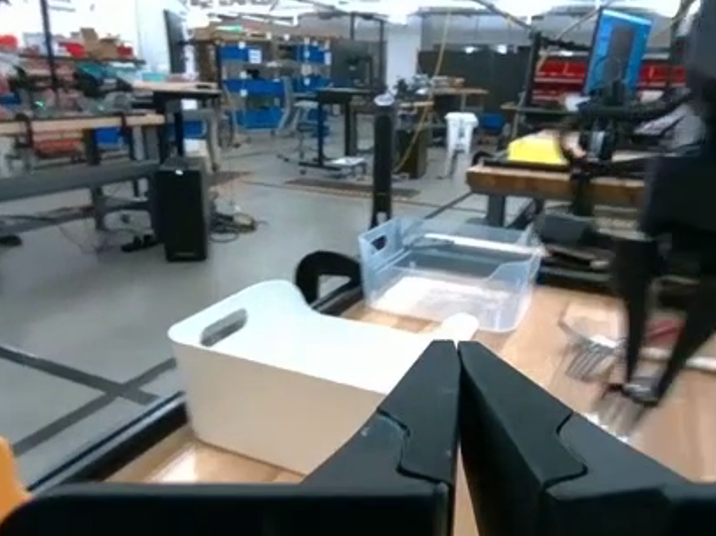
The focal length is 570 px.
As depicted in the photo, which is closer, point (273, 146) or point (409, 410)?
point (409, 410)

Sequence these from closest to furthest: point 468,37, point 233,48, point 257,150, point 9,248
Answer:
point 9,248, point 468,37, point 233,48, point 257,150

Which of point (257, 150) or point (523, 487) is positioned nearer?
point (523, 487)

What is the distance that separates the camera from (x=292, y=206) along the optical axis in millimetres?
5044

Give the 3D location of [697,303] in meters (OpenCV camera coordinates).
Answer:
(0.191, 0.020, 0.303)

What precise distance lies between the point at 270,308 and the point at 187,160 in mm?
3472

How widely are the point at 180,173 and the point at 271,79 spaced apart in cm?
257.0

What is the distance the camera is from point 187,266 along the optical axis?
11.704ft

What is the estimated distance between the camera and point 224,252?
3.853m

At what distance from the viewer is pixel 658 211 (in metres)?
0.294

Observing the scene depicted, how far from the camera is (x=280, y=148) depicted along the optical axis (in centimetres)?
614.8

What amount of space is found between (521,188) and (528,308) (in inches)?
45.56

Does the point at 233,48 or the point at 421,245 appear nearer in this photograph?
the point at 421,245

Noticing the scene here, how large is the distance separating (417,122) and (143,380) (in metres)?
3.841

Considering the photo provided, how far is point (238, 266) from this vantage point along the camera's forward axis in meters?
3.577

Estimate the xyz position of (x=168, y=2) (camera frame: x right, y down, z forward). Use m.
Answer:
(-1.678, -2.366, 5.210)

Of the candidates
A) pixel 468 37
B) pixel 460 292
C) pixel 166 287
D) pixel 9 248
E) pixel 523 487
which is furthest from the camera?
pixel 468 37

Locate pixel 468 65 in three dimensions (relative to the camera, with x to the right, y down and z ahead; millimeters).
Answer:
(1033, -1875, 5203)

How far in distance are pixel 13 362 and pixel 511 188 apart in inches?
80.62

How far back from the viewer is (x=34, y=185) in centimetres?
326.0

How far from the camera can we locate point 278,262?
11.894 feet

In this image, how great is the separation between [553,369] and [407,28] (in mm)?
5338

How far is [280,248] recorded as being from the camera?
390.1cm
